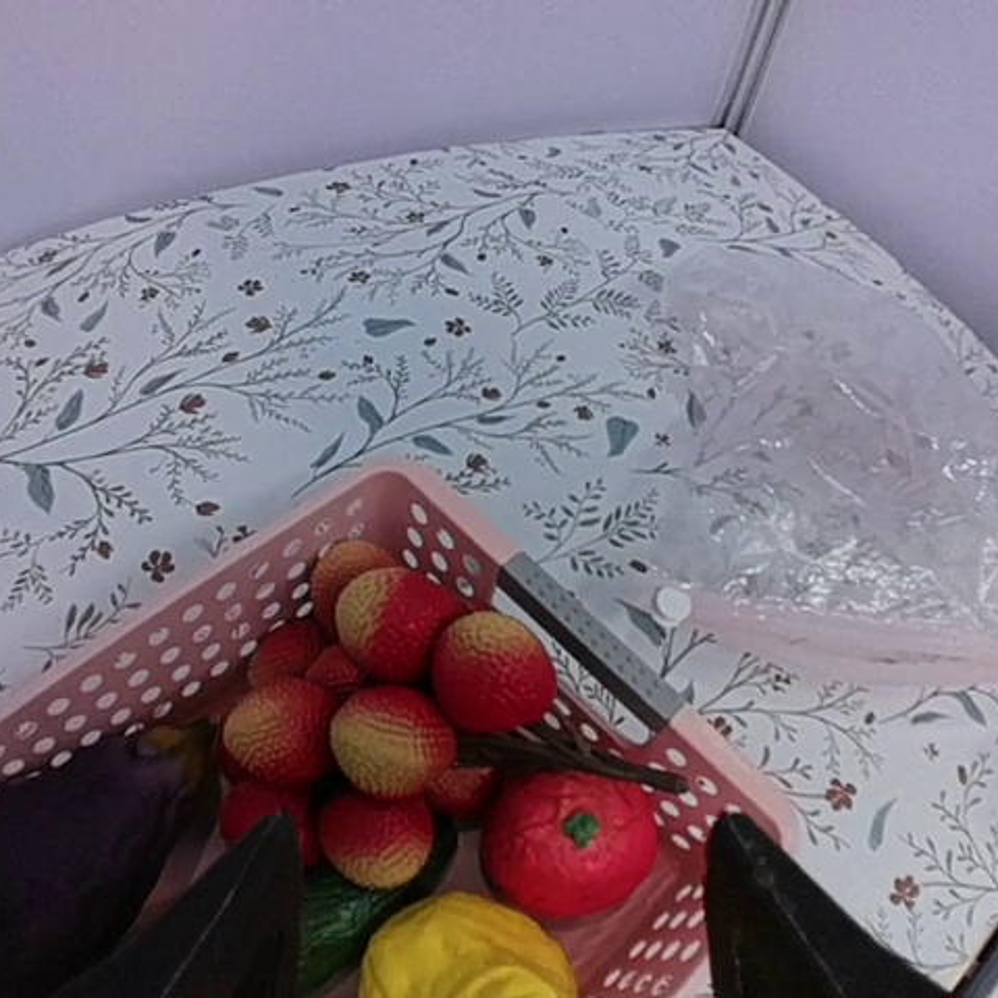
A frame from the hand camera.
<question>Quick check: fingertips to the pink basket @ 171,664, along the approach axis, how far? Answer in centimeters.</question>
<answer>About 12.5cm along the axis.</answer>
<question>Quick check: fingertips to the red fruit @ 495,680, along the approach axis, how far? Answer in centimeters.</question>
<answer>About 9.5cm along the axis.</answer>
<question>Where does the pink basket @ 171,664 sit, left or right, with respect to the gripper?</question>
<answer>Easy: left.</answer>
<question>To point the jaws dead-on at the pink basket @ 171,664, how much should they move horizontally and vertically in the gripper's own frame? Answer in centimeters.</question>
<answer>You'd move 12.3cm to the left and 7.4cm down.</answer>
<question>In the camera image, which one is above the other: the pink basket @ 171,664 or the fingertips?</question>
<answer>The pink basket @ 171,664 appears above the fingertips in the camera image.</answer>
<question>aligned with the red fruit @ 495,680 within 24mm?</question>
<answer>no</answer>
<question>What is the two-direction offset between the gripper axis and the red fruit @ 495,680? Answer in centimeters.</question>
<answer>It's 0.2cm to the left and 4.9cm down in the gripper's frame.</answer>
